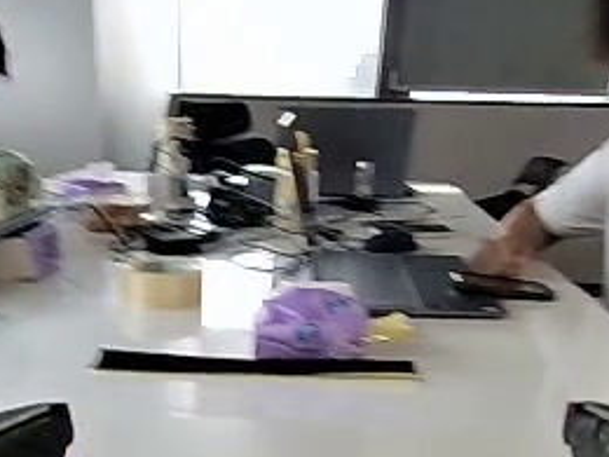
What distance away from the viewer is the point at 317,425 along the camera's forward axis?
567 millimetres

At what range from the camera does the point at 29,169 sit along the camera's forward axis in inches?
48.12

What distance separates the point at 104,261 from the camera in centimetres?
109.6

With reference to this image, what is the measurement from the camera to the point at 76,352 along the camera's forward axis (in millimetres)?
719

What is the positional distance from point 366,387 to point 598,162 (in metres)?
0.66

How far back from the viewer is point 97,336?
768mm

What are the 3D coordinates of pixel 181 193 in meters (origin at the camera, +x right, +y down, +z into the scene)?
(-0.249, -0.065, 1.514)

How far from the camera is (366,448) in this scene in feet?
1.75

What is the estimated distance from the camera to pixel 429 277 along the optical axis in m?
1.01

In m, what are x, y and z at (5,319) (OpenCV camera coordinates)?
(-0.334, 0.104, 0.813)

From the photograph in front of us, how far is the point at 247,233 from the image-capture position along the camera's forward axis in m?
1.30

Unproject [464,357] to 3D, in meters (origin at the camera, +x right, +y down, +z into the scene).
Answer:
(0.167, 0.132, 0.724)

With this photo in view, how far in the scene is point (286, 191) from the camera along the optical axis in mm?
1323
